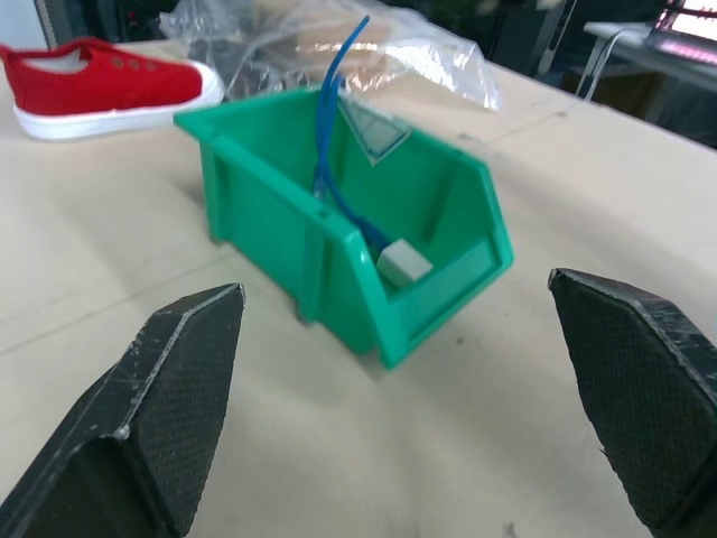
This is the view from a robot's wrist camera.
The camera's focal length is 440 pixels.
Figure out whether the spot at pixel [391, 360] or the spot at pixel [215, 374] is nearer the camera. the spot at pixel [215, 374]
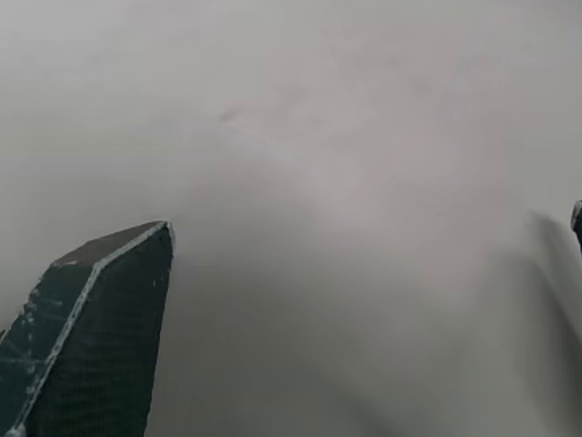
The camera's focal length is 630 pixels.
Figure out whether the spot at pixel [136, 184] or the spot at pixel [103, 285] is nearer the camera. the spot at pixel [103, 285]
